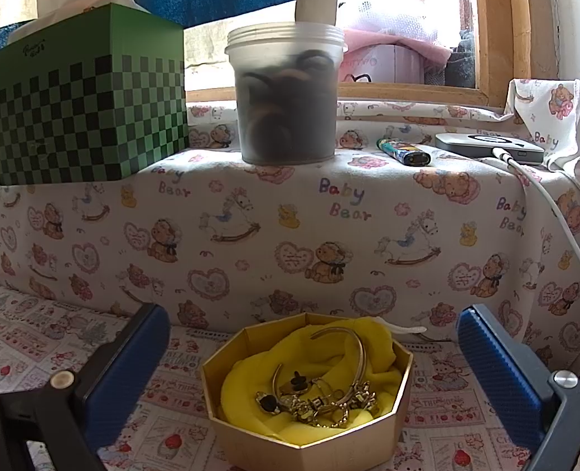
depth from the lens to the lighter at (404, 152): 23.7 centimetres
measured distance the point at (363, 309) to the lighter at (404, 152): 12.7 centimetres
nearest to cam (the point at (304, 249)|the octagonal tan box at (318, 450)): the octagonal tan box at (318, 450)
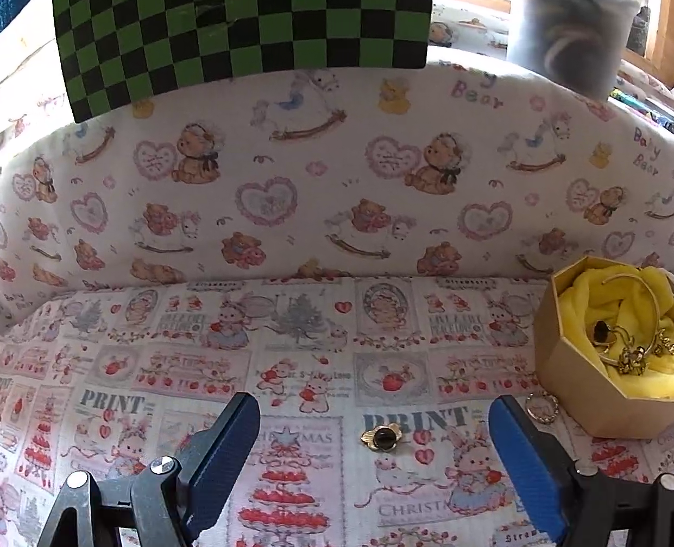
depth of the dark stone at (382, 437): 14.3 centimetres
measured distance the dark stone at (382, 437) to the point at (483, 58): 21.6 centimetres
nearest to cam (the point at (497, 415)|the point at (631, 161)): the point at (497, 415)
